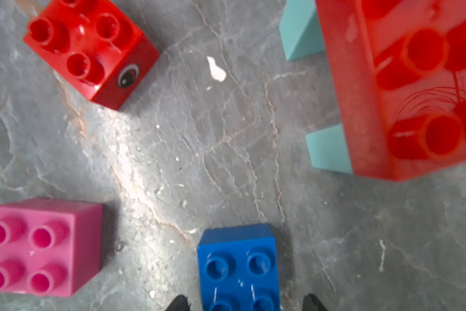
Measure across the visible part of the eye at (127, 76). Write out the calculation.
Actual size ≈ 1.1 cm
Edge pixels: (121, 87), (135, 64)
Size in the image = sqrt((135 - 121)^2 + (87 - 64)^2) = 27 px
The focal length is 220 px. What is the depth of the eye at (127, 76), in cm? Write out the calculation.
Depth = focal length * actual size / size in the image = 220 * 1.1 / 27 = 9.0 cm
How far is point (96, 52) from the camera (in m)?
0.083
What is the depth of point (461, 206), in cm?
11.1
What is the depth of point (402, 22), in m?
0.048
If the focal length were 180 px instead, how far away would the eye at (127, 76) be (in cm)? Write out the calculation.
Depth = focal length * actual size / size in the image = 180 * 1.1 / 27 = 7.3 cm
